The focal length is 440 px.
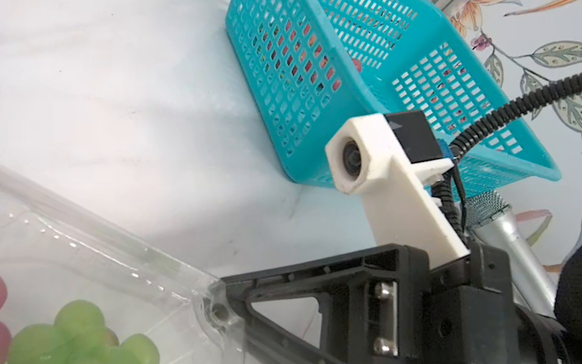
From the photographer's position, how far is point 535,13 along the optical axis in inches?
28.74

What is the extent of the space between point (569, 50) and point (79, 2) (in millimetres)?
663

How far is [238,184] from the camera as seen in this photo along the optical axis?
0.33 metres

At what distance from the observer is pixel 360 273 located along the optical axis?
0.17 metres

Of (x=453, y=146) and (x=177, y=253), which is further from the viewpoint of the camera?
(x=177, y=253)

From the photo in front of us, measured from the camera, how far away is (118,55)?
0.31 meters

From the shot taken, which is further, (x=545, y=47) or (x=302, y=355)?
(x=545, y=47)

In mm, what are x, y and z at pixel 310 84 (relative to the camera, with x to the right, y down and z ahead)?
(11, -66, 335)

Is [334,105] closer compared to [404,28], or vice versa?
[334,105]

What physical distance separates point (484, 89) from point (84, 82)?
1.543 ft

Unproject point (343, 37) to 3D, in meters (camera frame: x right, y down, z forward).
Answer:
(0.057, -0.164, 0.567)

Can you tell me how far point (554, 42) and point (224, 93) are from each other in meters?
0.55

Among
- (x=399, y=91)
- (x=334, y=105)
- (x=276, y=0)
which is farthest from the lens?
(x=399, y=91)

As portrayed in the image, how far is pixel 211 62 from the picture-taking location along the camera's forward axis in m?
0.40

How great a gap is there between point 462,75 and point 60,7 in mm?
473

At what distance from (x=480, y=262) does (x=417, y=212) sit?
0.04 meters

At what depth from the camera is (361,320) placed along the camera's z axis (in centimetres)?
17.1

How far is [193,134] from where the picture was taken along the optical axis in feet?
1.05

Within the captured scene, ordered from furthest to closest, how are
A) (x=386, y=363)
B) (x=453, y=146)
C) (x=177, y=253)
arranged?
(x=177, y=253) → (x=453, y=146) → (x=386, y=363)

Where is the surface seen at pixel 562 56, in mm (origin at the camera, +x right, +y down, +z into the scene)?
(371, -161, 707)

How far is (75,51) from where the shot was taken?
28.6 centimetres

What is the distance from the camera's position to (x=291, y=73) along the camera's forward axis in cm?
35.3

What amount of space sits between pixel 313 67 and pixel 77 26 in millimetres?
174
